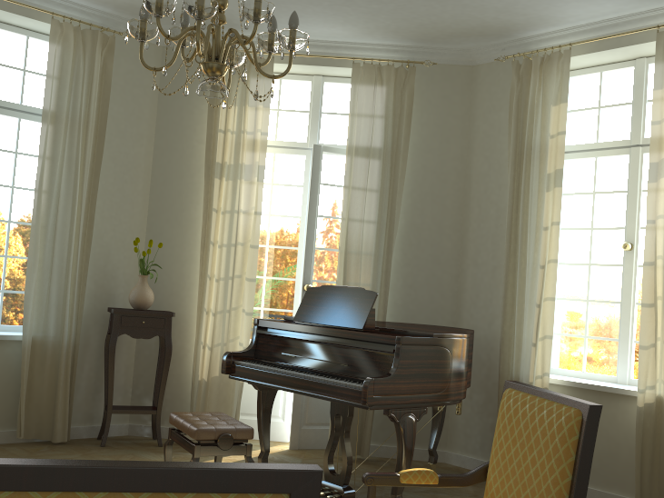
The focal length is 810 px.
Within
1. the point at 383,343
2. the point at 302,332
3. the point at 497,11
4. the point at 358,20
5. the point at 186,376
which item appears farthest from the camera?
the point at 186,376

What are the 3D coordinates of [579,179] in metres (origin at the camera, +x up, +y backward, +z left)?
(0.57, -6.59, -2.03)

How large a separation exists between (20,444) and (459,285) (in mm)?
3830

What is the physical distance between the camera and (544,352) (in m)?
6.11

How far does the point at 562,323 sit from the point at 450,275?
3.43 feet

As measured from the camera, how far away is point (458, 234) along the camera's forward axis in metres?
7.06

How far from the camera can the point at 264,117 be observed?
7.05 metres

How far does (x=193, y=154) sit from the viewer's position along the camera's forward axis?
7.25m

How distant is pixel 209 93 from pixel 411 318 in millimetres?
4096

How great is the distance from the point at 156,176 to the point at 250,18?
4.38 metres

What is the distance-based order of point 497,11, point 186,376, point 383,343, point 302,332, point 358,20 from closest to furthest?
1. point 383,343
2. point 302,332
3. point 497,11
4. point 358,20
5. point 186,376

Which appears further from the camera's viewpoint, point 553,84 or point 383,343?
point 553,84

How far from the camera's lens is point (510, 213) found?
641 centimetres

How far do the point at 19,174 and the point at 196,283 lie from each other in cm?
174

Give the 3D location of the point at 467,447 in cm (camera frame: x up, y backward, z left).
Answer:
(-168, -679, -115)

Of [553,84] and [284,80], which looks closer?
[553,84]

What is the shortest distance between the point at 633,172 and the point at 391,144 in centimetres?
201

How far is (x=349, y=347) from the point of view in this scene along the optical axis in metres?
5.16

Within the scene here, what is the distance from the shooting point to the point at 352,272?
687 cm

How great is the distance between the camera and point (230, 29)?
321cm

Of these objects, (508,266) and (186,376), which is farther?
(186,376)

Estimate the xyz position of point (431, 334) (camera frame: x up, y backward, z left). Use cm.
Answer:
(-53, -500, -62)

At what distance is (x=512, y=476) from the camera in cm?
291
